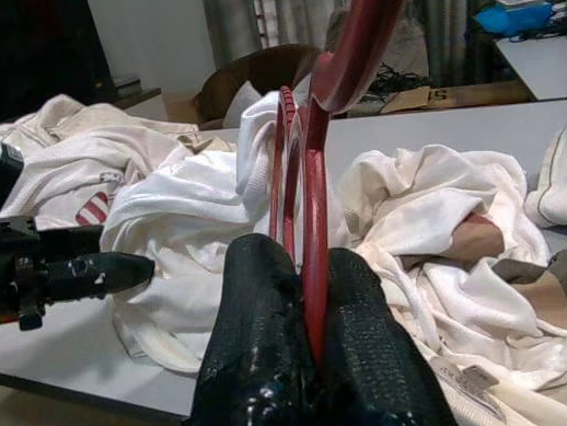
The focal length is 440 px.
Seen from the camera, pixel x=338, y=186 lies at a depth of 0.446 metres.
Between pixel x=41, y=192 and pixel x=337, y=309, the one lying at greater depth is pixel x=41, y=192.
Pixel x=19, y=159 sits 0.266 metres from the camera.
